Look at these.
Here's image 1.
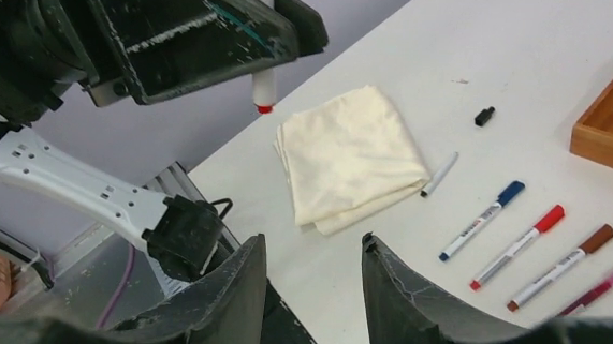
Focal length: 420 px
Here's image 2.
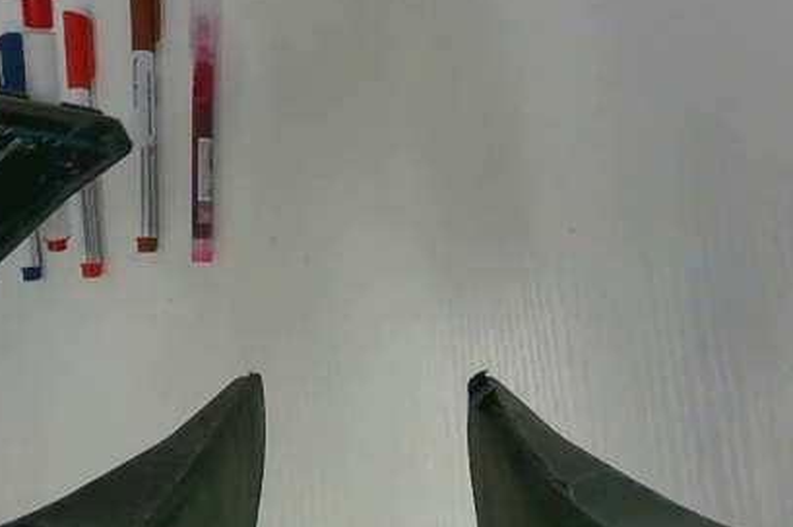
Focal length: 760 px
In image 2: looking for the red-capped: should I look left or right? left
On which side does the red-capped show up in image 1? right
